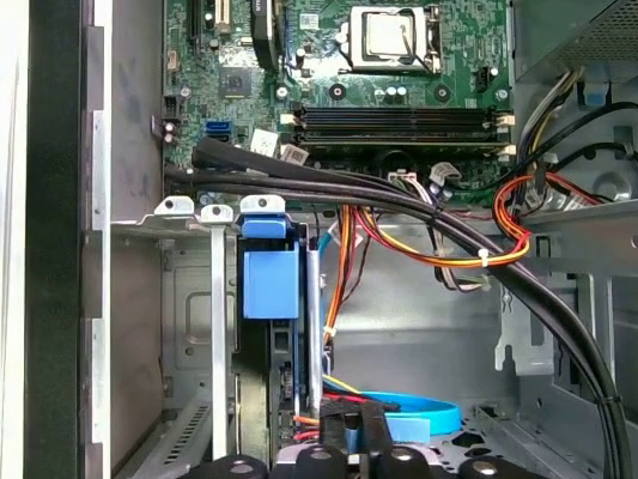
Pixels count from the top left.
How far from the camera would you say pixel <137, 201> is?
Estimated at 0.263 m.
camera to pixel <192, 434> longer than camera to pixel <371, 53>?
no
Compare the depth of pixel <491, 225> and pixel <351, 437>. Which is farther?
Pixel <491, 225> is more distant.
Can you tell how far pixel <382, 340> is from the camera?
It's 0.342 m away.
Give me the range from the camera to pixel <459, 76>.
That's 0.336 m.
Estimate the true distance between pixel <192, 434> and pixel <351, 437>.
Around 0.151 m, point to point.
